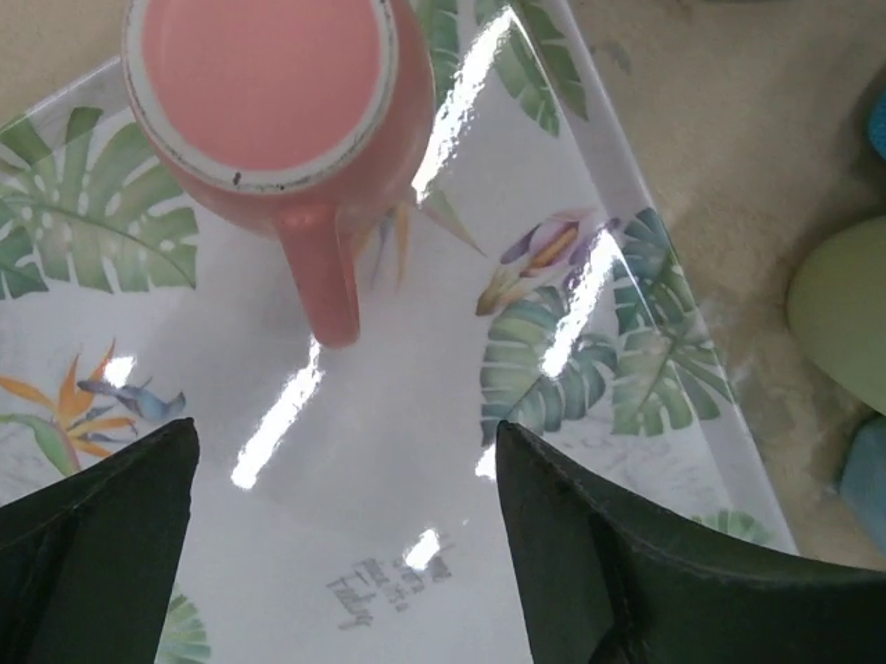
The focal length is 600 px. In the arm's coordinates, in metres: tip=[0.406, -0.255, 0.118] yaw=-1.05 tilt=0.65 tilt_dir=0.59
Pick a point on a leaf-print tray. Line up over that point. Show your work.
Leaf-print tray: at (47, 311)
Going straight down, the gripper lands at: (368, 353)
Gap right in the image ~ -0.129 m
Gap up in the image ~ 0.015 m
Image right, in the arm's axes = (cos(yaw), sin(yaw)) = (cos(-1.05), sin(-1.05)) = (0.498, -0.867)
Image up, in the arm's axes = (-sin(yaw), cos(yaw)) = (0.867, 0.498)
Move = gap right * image right + gap up * image up = -0.129 * (0.498, -0.867) + 0.015 * (0.867, 0.498) = (-0.051, 0.119) m
New position = tip + move = (0.406, -0.255) + (-0.051, 0.119) = (0.355, -0.136) m
Length of the move = sqrt((-0.051)**2 + 0.119**2) = 0.129 m
Lined up before the move (within 0.02 m)? 0.129 >= 0.02, so no
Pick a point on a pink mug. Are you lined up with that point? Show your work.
Pink mug: at (280, 88)
Going straight down, the gripper lands at: (368, 353)
Gap right in the image ~ -0.012 m
Gap up in the image ~ 0.078 m
Image right, in the arm's axes = (cos(yaw), sin(yaw)) = (cos(-1.05), sin(-1.05)) = (0.498, -0.867)
Image up, in the arm's axes = (-sin(yaw), cos(yaw)) = (0.867, 0.498)
Move = gap right * image right + gap up * image up = -0.012 * (0.498, -0.867) + 0.078 * (0.867, 0.498) = (0.062, 0.049) m
New position = tip + move = (0.406, -0.255) + (0.062, 0.049) = (0.468, -0.206) m
Length of the move = sqrt(0.062**2 + 0.049**2) = 0.079 m
Lined up (within 0.02 m)? 0.079 >= 0.02, so no
